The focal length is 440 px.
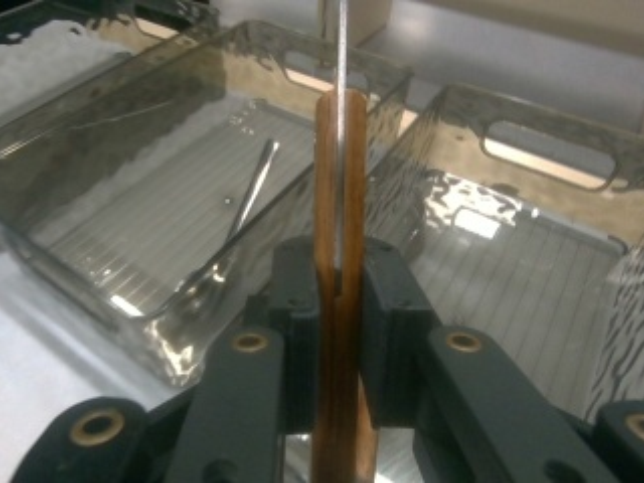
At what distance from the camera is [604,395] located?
22.3cm

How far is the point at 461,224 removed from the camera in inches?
12.83

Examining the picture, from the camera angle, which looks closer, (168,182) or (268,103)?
(168,182)

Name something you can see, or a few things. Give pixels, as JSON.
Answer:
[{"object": "metal blade", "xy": [341, 47]}]

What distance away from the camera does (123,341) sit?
8.64 inches

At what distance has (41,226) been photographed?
27.6 cm

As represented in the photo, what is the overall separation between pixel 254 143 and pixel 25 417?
255 mm

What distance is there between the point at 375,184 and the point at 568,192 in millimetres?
155

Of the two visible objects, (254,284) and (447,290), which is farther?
(447,290)

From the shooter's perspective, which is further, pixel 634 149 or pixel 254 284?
pixel 634 149

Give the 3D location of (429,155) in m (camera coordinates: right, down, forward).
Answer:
(0.084, -0.067, 0.349)

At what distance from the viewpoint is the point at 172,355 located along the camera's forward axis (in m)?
0.203

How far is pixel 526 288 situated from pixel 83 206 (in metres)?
0.307

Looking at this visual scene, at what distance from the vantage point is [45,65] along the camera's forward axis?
1.329 ft

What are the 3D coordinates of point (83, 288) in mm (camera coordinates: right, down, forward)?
(-106, 21, 188)

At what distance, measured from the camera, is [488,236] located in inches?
12.59

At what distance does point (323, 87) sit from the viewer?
0.374 meters

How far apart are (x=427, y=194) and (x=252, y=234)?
0.176 metres
